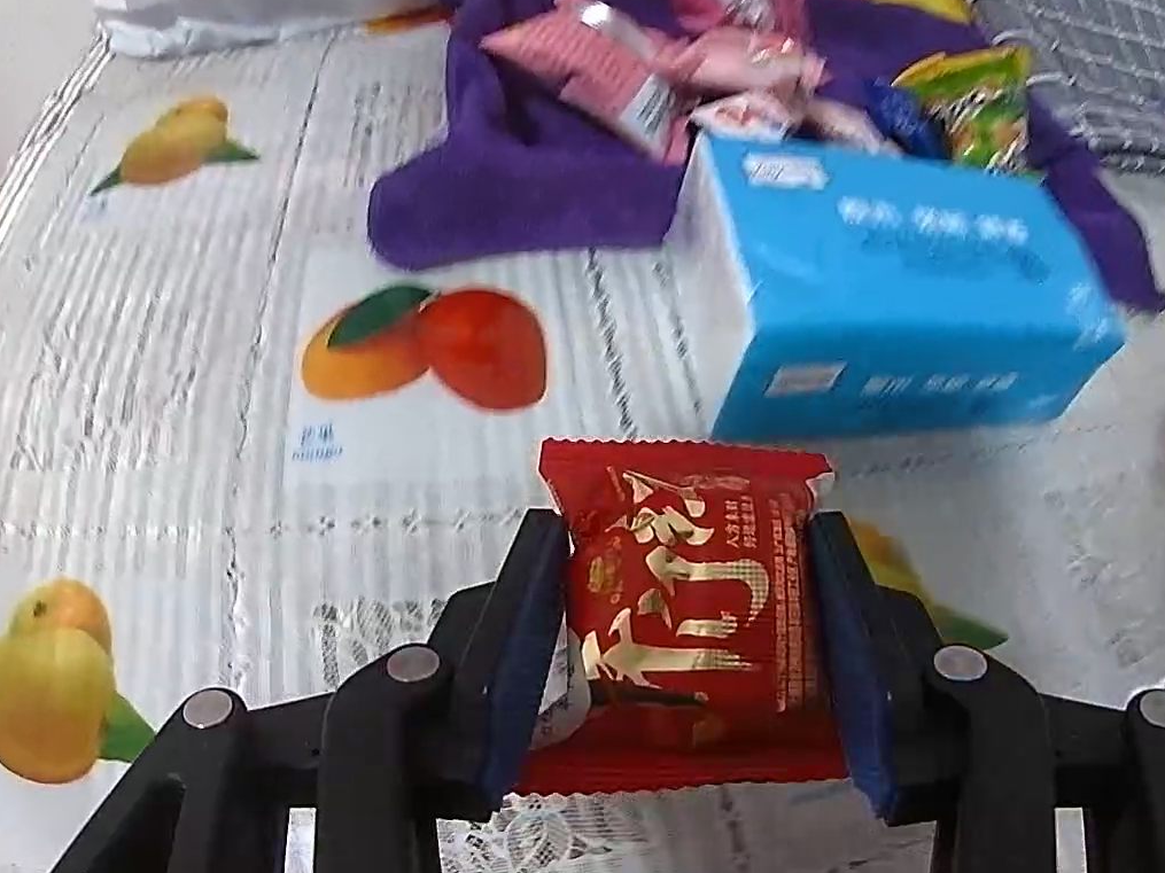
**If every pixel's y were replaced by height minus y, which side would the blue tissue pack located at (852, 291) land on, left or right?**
right

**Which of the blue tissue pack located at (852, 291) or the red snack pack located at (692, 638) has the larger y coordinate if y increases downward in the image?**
the red snack pack

